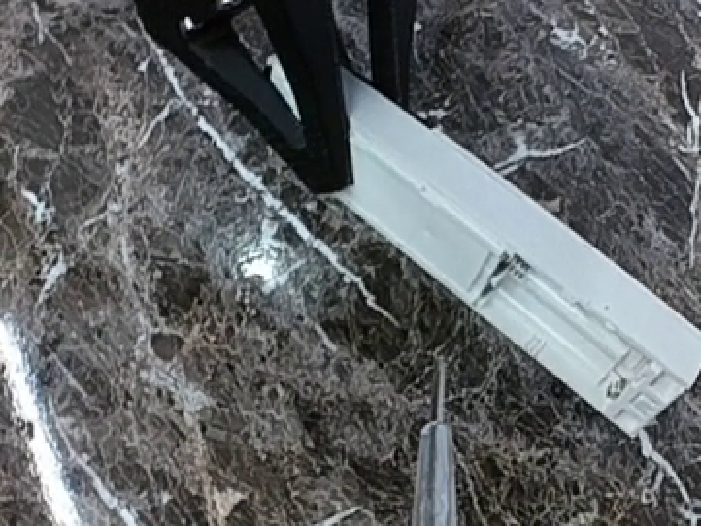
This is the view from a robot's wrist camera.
(1) Quick one: depth of pixel x=216, y=230? I need it in centimetres.
Solution: 36.4 centimetres
(2) Quick one: depth of pixel x=536, y=115? I need it in centimetres.
Solution: 41.3 centimetres
(3) Quick one: depth of pixel x=397, y=297? I need it in centimetres.
Solution: 35.2 centimetres
(4) Quick one: depth of pixel x=10, y=330? I need it in centimetres.
Solution: 33.0 centimetres
(5) Quick one: depth of pixel x=18, y=92? I need it in centimetres.
Solution: 39.9 centimetres
(6) Quick one: depth of pixel x=482, y=385? I need it in centimetres.
Solution: 33.3 centimetres
